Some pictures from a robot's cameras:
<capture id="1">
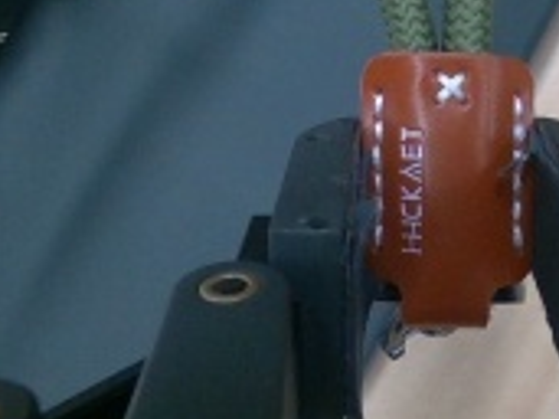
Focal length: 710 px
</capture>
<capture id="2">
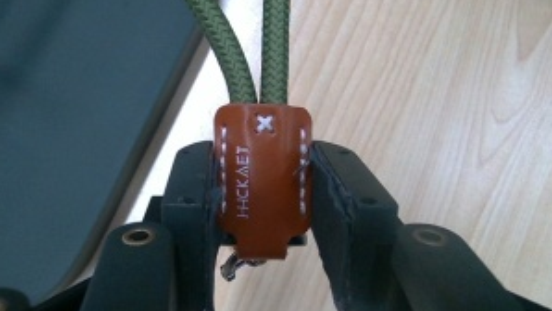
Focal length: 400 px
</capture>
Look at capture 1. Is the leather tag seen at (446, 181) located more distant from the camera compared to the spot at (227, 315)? yes
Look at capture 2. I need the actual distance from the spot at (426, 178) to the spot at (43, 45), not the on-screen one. About 24.0 centimetres, straight-line.
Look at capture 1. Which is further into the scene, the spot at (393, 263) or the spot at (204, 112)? The spot at (204, 112) sits farther back.
